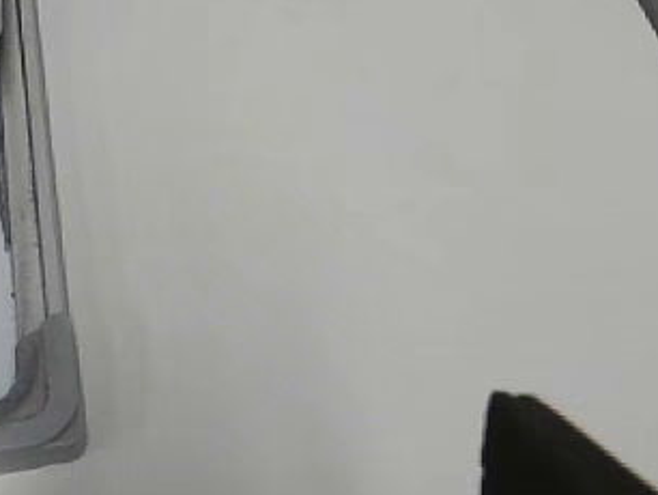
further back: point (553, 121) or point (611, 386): point (553, 121)
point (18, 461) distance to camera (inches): 12.5
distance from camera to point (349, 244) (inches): 15.4
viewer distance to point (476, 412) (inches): 14.1
